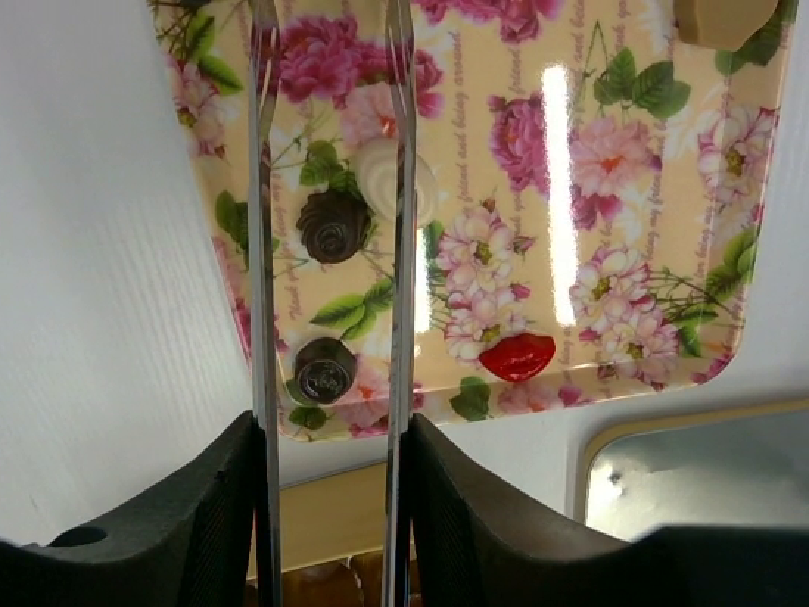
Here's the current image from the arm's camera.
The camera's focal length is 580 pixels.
Q1. Suppose someone exchanges the positions of the dark swirl at <335, 217> and the red sweet at <517, 357>; where would the dark swirl at <335, 217> sit relative to the red sweet at <517, 357> in the photo, left or right?
A1. right

Q2. After turning the image a quarter turn counterclockwise, would the red sweet at <517, 357> sit above or below the white sweet at <375, 161>?
A2. above

Q3. Measuring sideways from the tray at <597, 148>, which edge of the frame, right or left, could a ruler reach only in the longest distance?
A3. left

